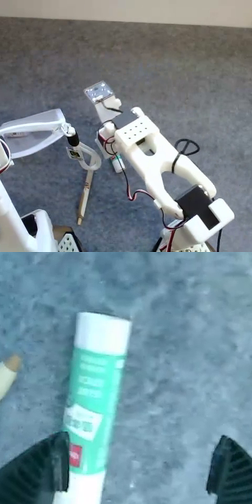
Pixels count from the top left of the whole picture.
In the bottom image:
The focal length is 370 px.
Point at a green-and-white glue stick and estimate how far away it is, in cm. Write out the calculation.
Position in the image: (93, 405)
Endpoints: (63, 415), (113, 423)
Size in the image = √((113 − 63)² + (423 − 415)²) = 51 px
Physical size ≈ 1.9 cm
Distance from the camera = focal length × physical size ÷ size in the image = 370 × 1.9 ÷ 51 = 13.8 cm
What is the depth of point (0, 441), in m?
0.157
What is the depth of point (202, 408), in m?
0.151
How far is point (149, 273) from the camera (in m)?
0.141
